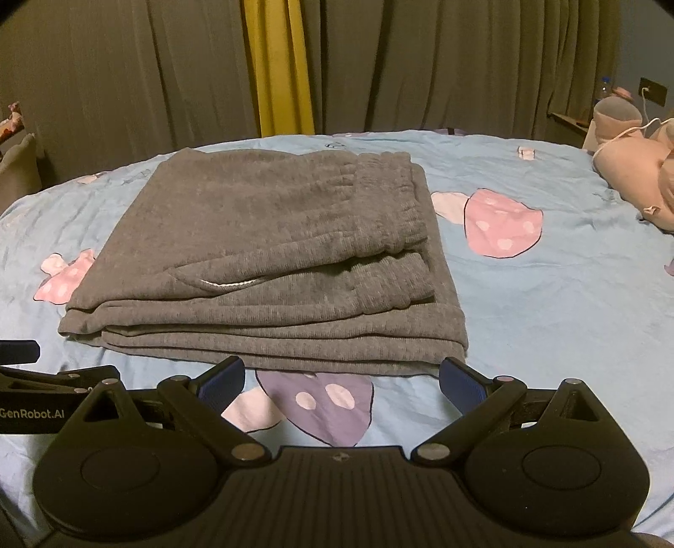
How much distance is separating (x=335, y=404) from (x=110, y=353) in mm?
194

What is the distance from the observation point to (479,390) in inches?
3.85

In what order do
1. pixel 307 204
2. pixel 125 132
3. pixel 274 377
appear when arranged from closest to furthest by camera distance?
1. pixel 274 377
2. pixel 307 204
3. pixel 125 132

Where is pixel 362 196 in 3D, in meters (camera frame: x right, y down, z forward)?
(0.016, -0.072, 0.238)

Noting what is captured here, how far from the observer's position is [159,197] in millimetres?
303

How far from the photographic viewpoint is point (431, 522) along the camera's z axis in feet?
0.128

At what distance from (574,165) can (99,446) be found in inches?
27.65

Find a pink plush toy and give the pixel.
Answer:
[632, 169]

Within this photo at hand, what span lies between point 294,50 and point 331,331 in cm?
113.0

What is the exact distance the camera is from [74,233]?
34.6 centimetres

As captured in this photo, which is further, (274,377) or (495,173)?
(495,173)

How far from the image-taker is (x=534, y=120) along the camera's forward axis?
104.3 centimetres

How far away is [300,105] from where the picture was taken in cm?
103.3

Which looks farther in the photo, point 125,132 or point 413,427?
point 125,132

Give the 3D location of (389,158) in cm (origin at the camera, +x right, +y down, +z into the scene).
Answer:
(4.3, -12.1, 27.4)

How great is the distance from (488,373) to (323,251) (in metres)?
0.142

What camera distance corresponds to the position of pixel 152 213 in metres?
0.293

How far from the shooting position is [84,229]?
0.349m

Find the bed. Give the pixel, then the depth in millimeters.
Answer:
(569,316), 228 millimeters

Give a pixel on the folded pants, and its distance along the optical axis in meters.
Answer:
[274,236], 0.218 meters
